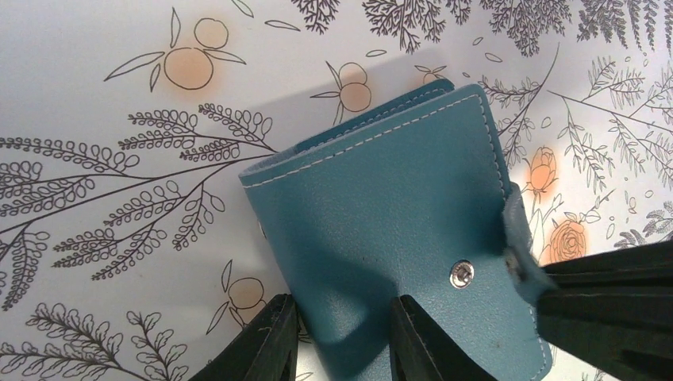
Does the left half of the photo contain more or less of the stud than the right half? -> less
To find the stud in a copy of this photo flipped top-to-bottom, should you look on the right or left? -> right
